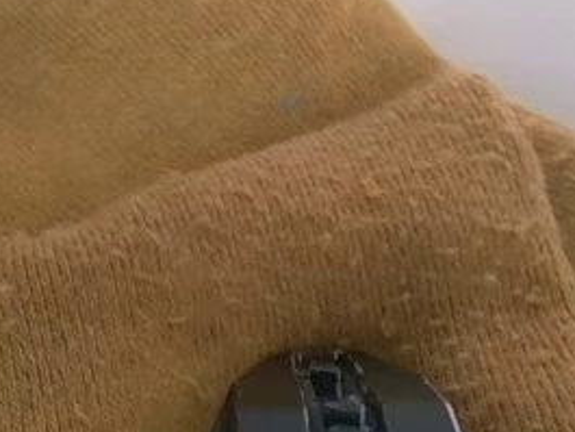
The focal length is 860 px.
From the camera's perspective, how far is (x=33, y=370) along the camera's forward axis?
89 millimetres

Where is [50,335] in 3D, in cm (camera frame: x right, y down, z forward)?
(-2.6, 1.3, 9.0)

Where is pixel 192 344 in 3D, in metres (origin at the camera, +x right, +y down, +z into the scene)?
(-0.010, 0.014, 0.092)

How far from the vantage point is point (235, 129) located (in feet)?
0.373

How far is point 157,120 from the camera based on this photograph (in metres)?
0.113

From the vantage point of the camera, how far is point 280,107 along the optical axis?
0.115 m

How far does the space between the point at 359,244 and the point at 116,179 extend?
0.112 ft

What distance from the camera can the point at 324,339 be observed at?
94mm

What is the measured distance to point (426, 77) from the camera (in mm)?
118

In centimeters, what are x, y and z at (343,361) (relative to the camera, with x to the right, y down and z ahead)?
(0.6, 1.5, 9.0)

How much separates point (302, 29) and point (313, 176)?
1.12 inches

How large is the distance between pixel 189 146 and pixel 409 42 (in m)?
0.033

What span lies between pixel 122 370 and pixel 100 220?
18mm

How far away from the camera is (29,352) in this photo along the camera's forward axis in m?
0.090

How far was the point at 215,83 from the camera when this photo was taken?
0.116m

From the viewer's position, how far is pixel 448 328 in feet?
0.305

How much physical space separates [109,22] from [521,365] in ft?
0.226

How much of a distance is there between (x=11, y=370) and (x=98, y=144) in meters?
0.035
